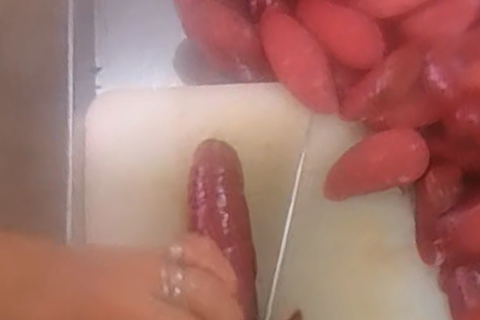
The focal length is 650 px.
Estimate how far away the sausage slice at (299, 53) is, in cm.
47.1
